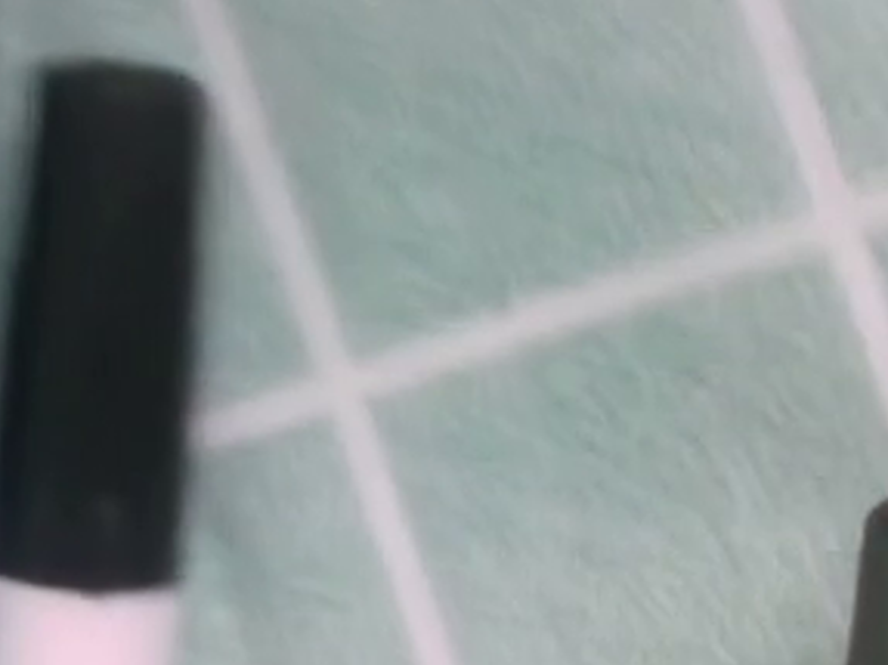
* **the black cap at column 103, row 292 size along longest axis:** 3.9 cm
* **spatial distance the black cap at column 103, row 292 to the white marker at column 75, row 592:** 2.2 cm
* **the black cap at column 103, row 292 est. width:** 1.4 cm
